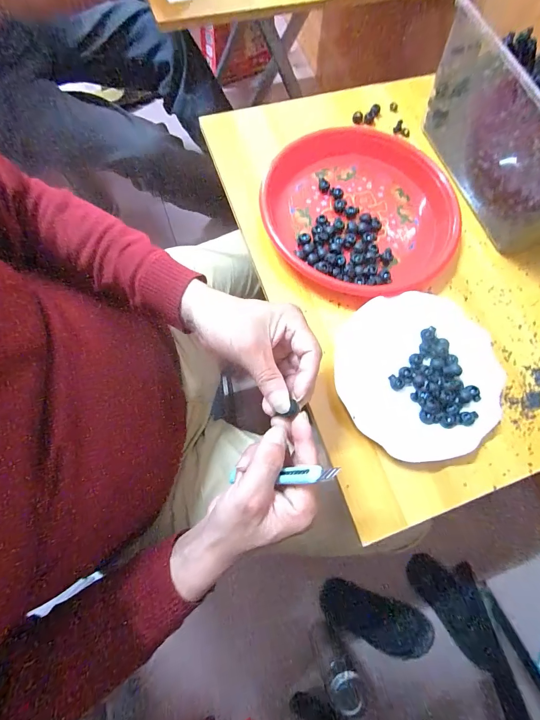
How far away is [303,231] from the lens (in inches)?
16.71

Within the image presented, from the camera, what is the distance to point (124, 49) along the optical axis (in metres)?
0.738

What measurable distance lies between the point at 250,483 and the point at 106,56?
1.001 metres

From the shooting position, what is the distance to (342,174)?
0.460 meters

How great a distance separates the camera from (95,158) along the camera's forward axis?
2.089 feet

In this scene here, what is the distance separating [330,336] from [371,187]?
23.5cm

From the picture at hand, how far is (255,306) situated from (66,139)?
60.7 centimetres

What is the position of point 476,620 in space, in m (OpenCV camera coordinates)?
(0.411, 0.518, 0.652)

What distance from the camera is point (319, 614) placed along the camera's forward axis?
28.91 inches

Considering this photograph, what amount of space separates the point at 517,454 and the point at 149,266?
17.11 inches

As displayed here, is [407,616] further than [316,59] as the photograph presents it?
No

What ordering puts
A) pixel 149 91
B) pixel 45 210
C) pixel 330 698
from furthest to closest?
1. pixel 149 91
2. pixel 330 698
3. pixel 45 210

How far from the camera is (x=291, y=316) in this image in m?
0.283

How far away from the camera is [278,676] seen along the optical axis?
0.660 meters

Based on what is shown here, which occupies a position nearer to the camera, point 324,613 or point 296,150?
point 296,150

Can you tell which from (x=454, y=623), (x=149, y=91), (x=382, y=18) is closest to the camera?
(x=454, y=623)

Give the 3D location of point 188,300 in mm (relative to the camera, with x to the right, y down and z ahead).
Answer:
(-73, -53, 291)

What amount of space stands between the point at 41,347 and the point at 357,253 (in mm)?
355

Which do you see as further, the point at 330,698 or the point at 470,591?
the point at 470,591

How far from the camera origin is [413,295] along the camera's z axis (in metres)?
0.387

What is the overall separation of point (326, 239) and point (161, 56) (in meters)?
0.723

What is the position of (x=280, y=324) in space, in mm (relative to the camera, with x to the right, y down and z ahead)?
(9, -31, 283)

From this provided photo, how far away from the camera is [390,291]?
15.17 inches
